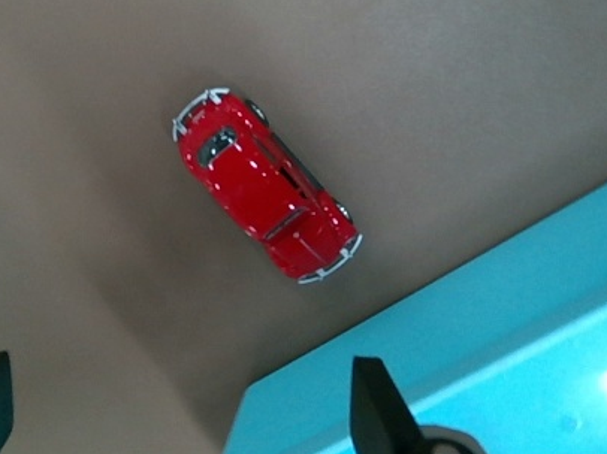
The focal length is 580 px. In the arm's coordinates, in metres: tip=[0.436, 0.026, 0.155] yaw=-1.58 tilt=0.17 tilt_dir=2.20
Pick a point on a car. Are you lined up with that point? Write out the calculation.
Car: pixel (229, 147)
Spot straight below the gripper: (236, 222)
Error right in the image ≈ -0.004 m
Error up in the image ≈ 0.038 m
Image right, in the arm's axes = (cos(yaw), sin(yaw)) = (cos(-1.58), sin(-1.58)) = (-0.009, -1.000)
Image up, in the arm's axes = (-sin(yaw), cos(yaw)) = (1.000, -0.009)
Move = error right * image right + error up * image up = -0.004 * (-0.009, -1.000) + 0.038 * (1.000, -0.009) = (0.038, 0.004) m
New position = tip + move = (0.436, 0.026) + (0.038, 0.004) = (0.474, 0.030) m
Distance to move = sqrt(0.038^2 + 0.004^2) = 0.038 m
Lined up (within 0.02 m)? 0.038 >= 0.02, so no
